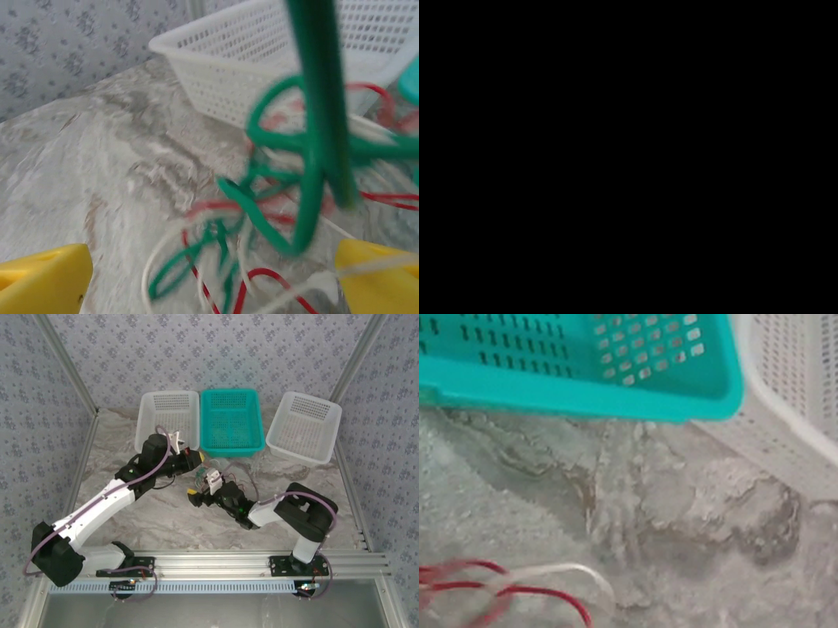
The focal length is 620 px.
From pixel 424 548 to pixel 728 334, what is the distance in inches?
8.53

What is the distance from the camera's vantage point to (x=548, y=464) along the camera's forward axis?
403mm

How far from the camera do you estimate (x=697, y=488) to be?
49.2 centimetres

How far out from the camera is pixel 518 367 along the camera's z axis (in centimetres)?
40.9

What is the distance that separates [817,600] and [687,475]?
7.49 inches

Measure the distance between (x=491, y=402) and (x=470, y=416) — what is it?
0.122 meters

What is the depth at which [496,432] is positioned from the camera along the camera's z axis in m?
0.387

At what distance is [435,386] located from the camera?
9.73 inches

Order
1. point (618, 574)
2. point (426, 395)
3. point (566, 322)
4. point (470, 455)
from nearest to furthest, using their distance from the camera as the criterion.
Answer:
point (426, 395) < point (470, 455) < point (618, 574) < point (566, 322)

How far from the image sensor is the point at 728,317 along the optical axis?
0.396 meters

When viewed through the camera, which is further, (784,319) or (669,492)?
(784,319)

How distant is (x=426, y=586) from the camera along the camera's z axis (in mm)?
328

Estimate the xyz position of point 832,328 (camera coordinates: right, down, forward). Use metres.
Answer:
(0.230, -0.161, 0.685)

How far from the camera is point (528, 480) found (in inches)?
15.38

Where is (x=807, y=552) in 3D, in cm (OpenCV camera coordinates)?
(17.2, 7.8, 57.2)

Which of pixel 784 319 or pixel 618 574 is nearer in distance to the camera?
pixel 618 574

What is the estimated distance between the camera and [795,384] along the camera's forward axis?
2.096ft

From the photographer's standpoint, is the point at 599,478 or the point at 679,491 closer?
the point at 599,478

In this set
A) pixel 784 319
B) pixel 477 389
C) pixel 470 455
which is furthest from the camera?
pixel 784 319

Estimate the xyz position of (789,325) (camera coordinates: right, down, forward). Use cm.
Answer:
(17.4, -15.8, 66.7)

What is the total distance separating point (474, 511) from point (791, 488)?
0.332m

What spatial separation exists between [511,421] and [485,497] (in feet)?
0.179

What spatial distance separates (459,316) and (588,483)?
0.410ft
